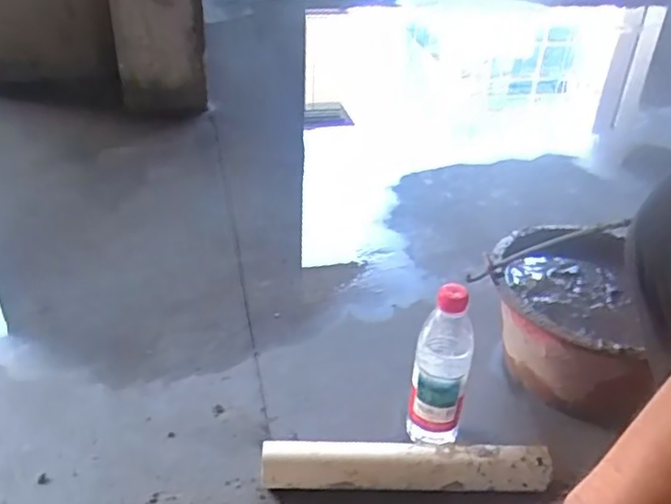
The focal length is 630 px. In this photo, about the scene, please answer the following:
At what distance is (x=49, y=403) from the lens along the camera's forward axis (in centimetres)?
83.1

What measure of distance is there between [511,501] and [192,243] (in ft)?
2.309

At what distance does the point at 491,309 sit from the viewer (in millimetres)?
1033

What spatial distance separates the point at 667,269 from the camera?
485 millimetres

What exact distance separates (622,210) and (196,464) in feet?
3.432

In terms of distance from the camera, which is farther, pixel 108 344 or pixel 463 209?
pixel 463 209

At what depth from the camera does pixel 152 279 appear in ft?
3.499

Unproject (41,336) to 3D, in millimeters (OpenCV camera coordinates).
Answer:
(-430, 124, 924)

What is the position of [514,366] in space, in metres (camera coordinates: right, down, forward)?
(0.247, 0.157, 0.872)

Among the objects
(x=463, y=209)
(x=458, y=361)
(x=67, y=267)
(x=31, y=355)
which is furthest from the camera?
(x=463, y=209)

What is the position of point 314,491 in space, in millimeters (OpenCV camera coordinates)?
(-24, 273, 722)

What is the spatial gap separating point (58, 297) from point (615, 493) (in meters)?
0.874

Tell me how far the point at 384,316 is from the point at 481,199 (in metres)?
0.462

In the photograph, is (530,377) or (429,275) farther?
(429,275)

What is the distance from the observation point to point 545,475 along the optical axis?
2.349ft

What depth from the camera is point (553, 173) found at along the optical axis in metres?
1.428

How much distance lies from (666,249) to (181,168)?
1093 mm

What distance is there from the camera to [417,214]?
126.8cm

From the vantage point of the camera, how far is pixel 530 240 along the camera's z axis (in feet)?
3.001

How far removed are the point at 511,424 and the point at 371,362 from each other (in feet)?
0.693

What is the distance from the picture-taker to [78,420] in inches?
31.71

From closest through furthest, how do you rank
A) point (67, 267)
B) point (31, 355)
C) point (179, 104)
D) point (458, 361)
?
point (458, 361) → point (31, 355) → point (67, 267) → point (179, 104)

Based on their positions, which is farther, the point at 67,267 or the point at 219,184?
the point at 219,184
